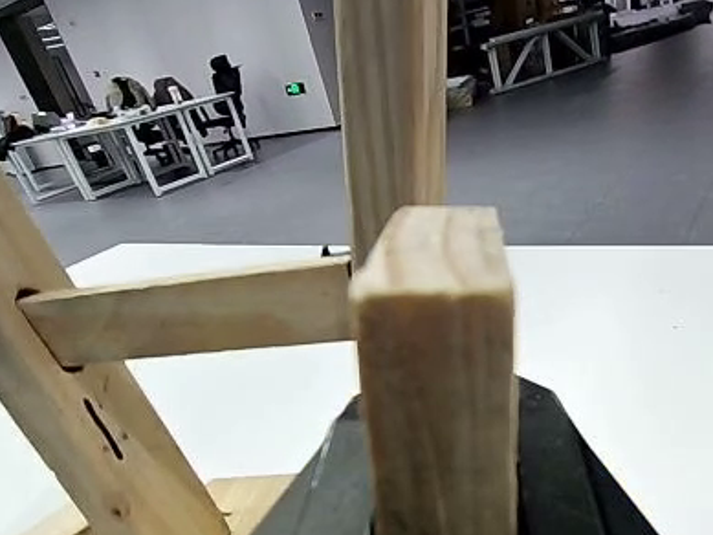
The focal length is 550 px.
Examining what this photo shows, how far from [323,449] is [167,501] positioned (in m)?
0.174

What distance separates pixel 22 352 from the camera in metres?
0.201

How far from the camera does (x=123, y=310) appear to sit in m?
0.193

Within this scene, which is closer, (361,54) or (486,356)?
(486,356)

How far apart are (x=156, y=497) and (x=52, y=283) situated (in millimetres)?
87

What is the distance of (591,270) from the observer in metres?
0.427

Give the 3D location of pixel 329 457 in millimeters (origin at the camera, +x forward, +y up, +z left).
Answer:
(73, -25, 4)

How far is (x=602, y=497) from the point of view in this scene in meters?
0.061

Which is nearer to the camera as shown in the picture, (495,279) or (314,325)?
(495,279)

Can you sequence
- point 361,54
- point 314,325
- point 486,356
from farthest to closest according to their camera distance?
point 314,325 → point 361,54 → point 486,356

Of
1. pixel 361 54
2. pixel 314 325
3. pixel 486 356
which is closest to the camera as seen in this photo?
pixel 486 356

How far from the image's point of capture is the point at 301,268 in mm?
168

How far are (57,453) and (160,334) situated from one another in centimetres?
6.1

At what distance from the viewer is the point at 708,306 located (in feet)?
1.090

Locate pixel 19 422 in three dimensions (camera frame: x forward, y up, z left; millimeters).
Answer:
(207, -55, 116)

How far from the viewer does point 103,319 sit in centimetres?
19.7

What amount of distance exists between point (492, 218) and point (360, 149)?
0.064 metres

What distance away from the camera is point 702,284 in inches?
14.13

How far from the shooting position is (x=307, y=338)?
174 mm

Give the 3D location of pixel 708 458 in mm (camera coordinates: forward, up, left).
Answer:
(224, -85, -159)

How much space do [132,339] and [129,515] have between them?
69mm

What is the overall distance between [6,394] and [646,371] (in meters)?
0.296

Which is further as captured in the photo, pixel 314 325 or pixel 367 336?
pixel 314 325
